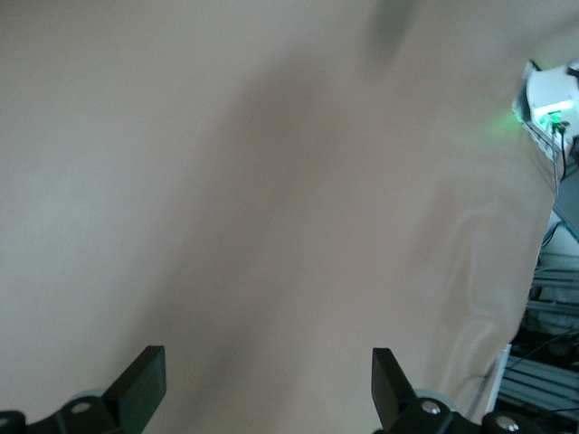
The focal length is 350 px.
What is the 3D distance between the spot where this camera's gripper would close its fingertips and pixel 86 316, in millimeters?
350

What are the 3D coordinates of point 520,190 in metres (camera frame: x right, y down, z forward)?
(0.553, -0.074, 0.842)

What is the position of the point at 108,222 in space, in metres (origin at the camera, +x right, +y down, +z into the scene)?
(-0.229, 0.002, 0.433)

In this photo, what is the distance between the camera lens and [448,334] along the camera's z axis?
690 millimetres

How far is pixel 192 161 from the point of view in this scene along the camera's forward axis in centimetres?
48.1

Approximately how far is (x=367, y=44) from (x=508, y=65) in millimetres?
460

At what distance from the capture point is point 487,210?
77.2cm

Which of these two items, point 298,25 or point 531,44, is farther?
point 531,44

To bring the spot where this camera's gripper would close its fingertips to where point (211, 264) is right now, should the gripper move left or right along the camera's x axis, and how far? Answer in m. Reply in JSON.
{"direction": "left", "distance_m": 0.102}

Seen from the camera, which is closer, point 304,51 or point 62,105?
point 62,105

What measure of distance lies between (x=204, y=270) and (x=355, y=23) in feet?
1.629

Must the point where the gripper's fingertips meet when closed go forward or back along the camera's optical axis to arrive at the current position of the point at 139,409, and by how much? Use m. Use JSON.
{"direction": "back", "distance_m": 0.034}

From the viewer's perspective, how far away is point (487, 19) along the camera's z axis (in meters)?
0.813

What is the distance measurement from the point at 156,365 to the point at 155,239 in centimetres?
34.0

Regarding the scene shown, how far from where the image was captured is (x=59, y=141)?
1.355ft

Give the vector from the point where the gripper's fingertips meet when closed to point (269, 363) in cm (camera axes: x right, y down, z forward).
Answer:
(-2.4, 14.9, 35.4)

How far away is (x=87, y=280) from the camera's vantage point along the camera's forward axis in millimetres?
419

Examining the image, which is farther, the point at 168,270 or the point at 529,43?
the point at 529,43

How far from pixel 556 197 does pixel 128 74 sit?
3.511ft

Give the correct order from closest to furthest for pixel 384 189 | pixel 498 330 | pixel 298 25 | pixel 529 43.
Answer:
pixel 298 25, pixel 384 189, pixel 498 330, pixel 529 43

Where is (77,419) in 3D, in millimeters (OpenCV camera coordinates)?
(-61, 57, 99)

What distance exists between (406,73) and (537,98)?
475 millimetres

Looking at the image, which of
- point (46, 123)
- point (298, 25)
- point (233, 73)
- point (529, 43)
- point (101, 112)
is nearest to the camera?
point (46, 123)

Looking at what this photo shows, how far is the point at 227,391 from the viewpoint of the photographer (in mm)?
488

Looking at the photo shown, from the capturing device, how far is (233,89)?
511 millimetres

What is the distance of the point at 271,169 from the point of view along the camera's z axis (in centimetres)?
53.1

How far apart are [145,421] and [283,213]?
0.418 metres
